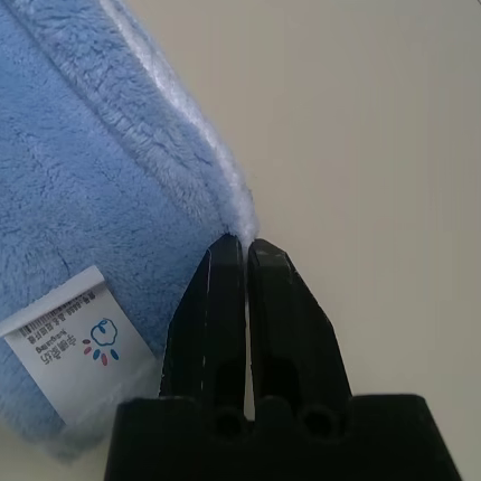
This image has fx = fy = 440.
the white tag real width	3 centimetres.
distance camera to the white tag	12 centimetres.
